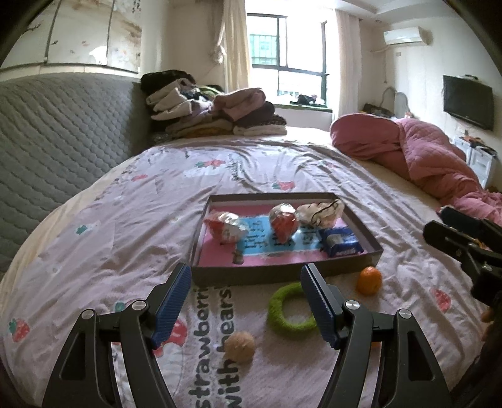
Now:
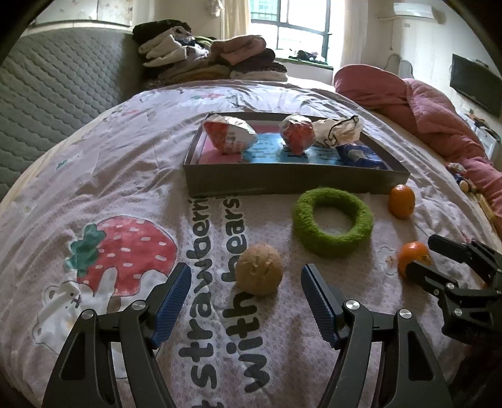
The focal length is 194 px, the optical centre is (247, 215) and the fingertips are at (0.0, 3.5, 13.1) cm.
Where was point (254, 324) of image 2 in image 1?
[236, 378]
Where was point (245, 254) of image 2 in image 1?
[230, 338]
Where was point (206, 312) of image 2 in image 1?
[206, 370]
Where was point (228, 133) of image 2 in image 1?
[224, 230]
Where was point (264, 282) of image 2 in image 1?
[242, 355]
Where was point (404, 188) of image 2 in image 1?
[372, 271]
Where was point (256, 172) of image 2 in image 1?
[244, 272]
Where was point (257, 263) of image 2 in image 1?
[237, 345]
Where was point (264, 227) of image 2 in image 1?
[247, 315]
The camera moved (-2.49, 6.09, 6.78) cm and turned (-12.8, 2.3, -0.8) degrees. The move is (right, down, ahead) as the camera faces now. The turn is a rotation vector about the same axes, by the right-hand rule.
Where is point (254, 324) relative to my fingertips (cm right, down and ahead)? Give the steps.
Match in image 1: (236, 378)
Lens distortion: too large to triangulate
Depth ≈ 11.1 cm
Right of the camera ≈ 0.4 cm
Down from the camera ≈ 7.0 cm
From the fingertips = (right, down, depth) - fingertips = (0.4, 7.0, 11.1) - (0.0, 3.5, 13.1) = (0.4, 3.5, -2.0) cm
Between the fingers? no
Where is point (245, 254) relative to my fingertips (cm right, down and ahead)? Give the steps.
Match in image 1: (230, 338)
Lens distortion: too large to triangulate
Depth ≈ 12.5 cm
Right of the camera = (x - centre x) × depth / focal length = (245 - 247) × 12.5 / 194 = -0.1 cm
Down from the camera = (y - centre y) × depth / focal length = (254 - 215) × 12.5 / 194 = 2.5 cm
From the fingertips = (right, down, depth) - fingertips = (-0.1, 2.5, 12.5) - (0.0, 3.5, 13.1) = (-0.1, -1.0, -0.6) cm
Between the fingers? maybe
